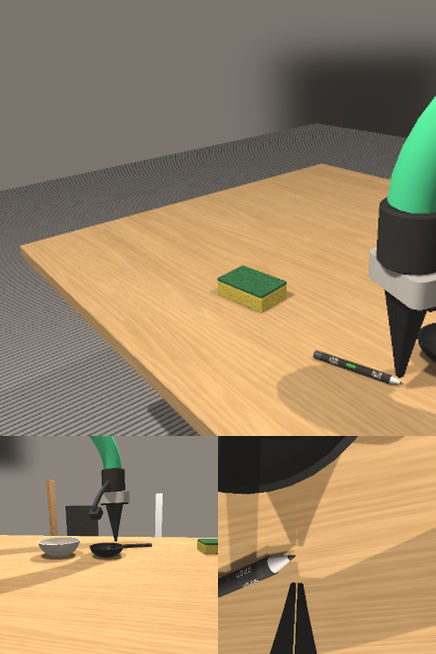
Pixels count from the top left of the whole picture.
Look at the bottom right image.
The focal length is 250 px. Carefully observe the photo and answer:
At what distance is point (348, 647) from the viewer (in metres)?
0.223

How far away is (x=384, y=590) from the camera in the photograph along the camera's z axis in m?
0.174

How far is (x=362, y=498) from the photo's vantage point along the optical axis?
128 mm

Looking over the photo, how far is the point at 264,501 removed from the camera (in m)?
0.127

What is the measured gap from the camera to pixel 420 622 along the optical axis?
199mm

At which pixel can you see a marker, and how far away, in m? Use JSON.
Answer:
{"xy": [222, 586], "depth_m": 0.152}

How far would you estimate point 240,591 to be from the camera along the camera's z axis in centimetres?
17.2
